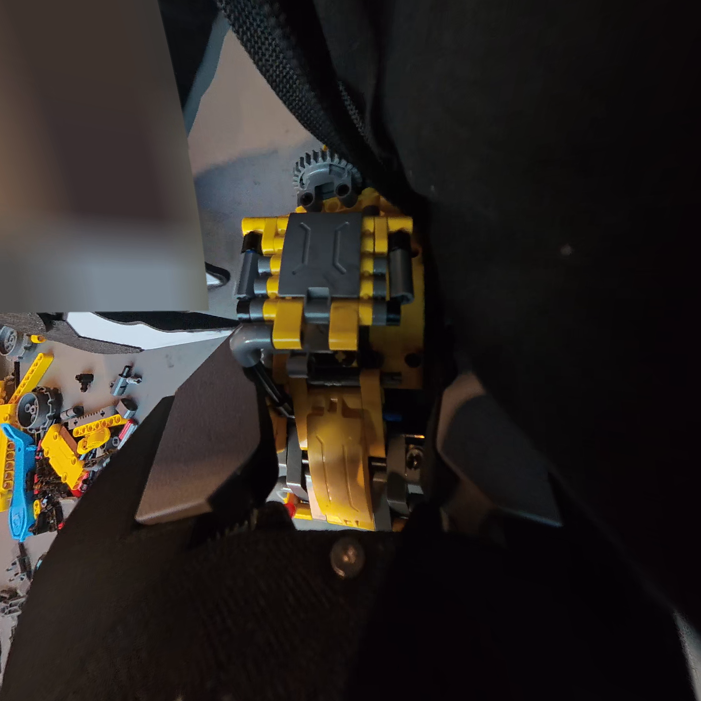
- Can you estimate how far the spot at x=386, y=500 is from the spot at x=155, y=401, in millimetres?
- about 196 mm
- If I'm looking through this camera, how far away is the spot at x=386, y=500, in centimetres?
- about 11.2 cm
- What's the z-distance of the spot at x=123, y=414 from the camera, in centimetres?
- about 22.2 cm
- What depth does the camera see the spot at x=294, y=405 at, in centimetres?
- about 11.3 cm
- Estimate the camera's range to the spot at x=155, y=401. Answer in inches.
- about 8.8 in
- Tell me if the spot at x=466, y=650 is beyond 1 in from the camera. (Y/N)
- Y
